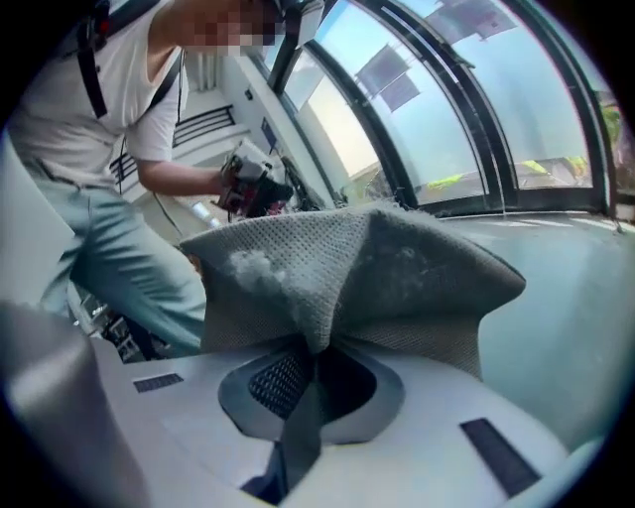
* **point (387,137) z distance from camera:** 1.1 m
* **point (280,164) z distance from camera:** 1.9 m
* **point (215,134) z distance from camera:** 2.3 m
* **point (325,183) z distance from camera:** 2.1 m
